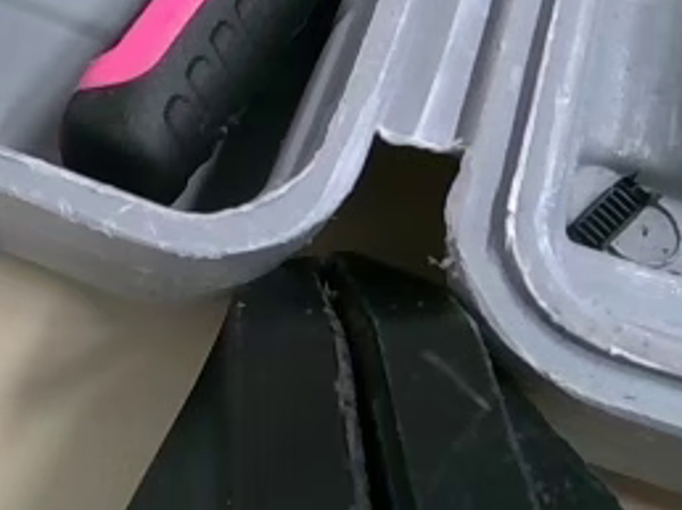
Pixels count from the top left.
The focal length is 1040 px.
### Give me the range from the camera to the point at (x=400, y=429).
6.5 cm.

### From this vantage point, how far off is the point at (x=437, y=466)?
6.4 cm.

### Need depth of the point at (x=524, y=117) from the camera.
7.9 cm.

